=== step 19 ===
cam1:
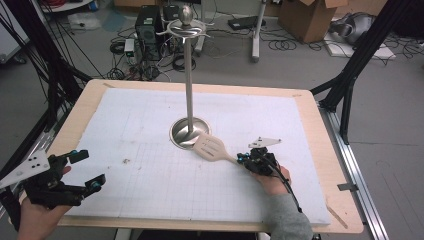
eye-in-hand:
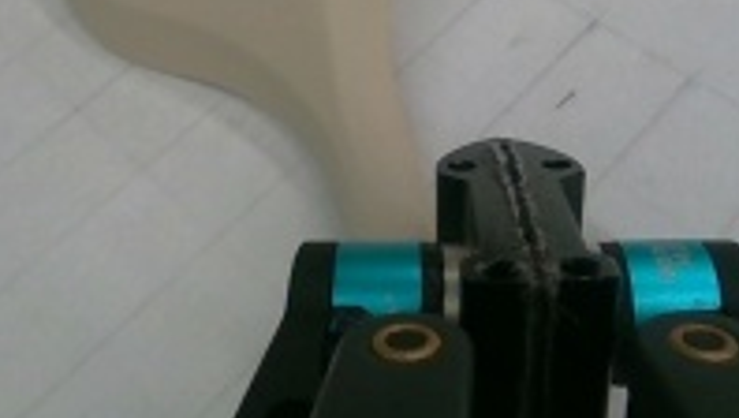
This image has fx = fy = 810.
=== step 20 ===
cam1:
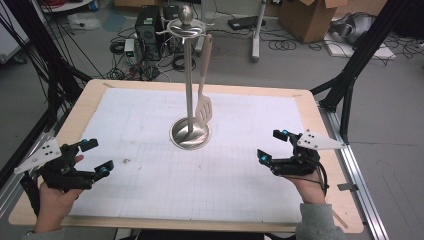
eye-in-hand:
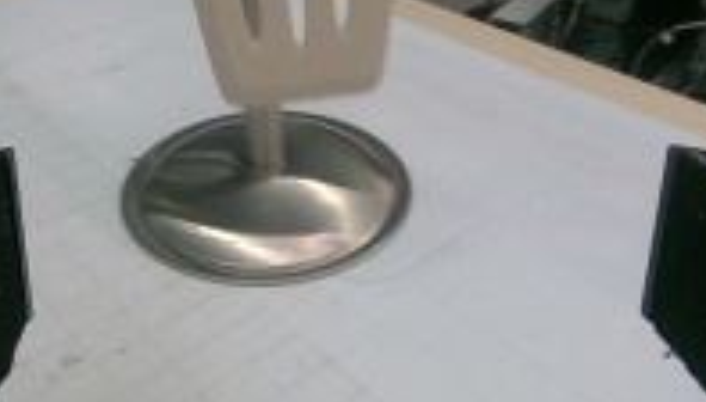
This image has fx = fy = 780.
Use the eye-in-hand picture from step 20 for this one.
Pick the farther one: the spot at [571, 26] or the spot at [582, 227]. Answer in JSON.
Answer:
{"value": "spot at [571, 26]"}
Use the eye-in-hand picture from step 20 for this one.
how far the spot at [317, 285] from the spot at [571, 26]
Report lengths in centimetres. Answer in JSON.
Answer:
{"value_cm": 158.0}
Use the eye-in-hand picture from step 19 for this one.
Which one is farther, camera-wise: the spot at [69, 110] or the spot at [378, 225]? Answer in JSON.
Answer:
{"value": "spot at [69, 110]"}
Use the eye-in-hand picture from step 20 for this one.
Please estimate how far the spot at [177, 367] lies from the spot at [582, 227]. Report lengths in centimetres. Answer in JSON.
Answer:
{"value_cm": 20.0}
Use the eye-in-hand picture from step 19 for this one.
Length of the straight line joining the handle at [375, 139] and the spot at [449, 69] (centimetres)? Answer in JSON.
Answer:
{"value_cm": 2.4}
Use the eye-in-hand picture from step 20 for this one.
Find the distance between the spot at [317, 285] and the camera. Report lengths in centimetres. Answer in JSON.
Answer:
{"value_cm": 34.5}
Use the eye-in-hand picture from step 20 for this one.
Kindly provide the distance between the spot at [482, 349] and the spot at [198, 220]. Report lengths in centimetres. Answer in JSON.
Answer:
{"value_cm": 14.3}
